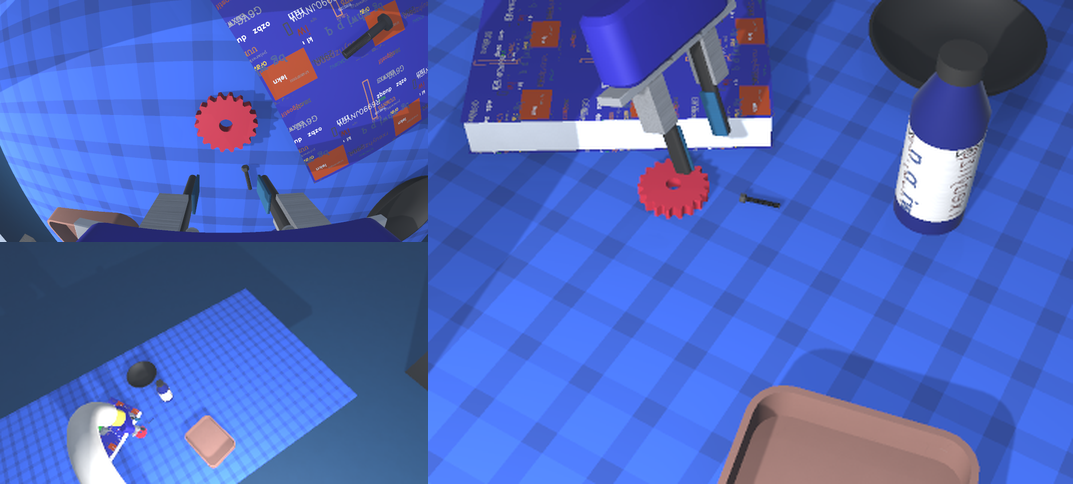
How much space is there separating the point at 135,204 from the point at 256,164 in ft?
0.522

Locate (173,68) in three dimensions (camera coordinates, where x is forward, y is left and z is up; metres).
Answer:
(0.170, 0.032, 0.042)

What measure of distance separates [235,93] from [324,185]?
0.140 m

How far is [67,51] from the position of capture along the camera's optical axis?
0.170 metres

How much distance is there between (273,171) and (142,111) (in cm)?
13.5

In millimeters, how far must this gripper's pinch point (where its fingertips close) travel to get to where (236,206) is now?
96

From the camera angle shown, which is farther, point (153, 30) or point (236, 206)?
point (236, 206)

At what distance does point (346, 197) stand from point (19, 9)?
1.406ft

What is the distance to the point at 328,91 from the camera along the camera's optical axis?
0.435 ft

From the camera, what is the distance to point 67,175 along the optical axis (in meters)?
0.245

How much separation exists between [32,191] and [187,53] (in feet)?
1.218

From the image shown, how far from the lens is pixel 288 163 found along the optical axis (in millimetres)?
199

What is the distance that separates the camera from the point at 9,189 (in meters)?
1.482

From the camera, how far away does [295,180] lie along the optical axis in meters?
0.208

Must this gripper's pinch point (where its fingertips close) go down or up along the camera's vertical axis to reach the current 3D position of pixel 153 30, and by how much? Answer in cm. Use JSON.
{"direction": "up", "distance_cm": 11.4}

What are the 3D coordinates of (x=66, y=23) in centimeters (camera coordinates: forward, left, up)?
(15.8, 13.6, 9.0)

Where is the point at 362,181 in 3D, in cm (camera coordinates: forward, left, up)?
(20.2, -16.6, -6.8)

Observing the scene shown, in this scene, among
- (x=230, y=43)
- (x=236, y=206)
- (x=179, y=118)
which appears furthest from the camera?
(x=236, y=206)

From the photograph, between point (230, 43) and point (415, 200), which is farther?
point (415, 200)

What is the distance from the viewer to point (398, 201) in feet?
0.685

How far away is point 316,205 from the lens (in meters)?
0.222

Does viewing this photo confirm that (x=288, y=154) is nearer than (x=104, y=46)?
No

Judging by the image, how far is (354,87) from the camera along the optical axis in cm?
12.8

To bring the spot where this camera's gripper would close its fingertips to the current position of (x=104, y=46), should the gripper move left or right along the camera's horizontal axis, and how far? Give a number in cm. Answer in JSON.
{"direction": "left", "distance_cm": 10.5}

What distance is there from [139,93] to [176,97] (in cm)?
3.4

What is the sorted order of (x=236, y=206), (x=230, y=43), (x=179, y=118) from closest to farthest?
(x=230, y=43), (x=179, y=118), (x=236, y=206)

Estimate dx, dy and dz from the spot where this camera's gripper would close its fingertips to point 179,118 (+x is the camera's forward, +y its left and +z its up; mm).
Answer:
(39, 40, 46)
